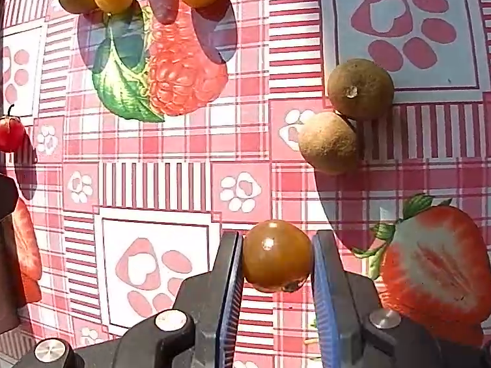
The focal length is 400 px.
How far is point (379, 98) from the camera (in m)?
0.152
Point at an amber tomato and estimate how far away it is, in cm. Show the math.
Pixel: (277, 254)
Endpoints: (278, 219), (278, 292)
Size in the image = 292 − 219 = 73 px
Physical size ≈ 2.2 cm
Depth = focal length × physical size ÷ size in the image = 400 × 2.2 ÷ 73 = 12.1 cm
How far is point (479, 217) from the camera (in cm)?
15.8
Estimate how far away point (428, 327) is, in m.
0.158
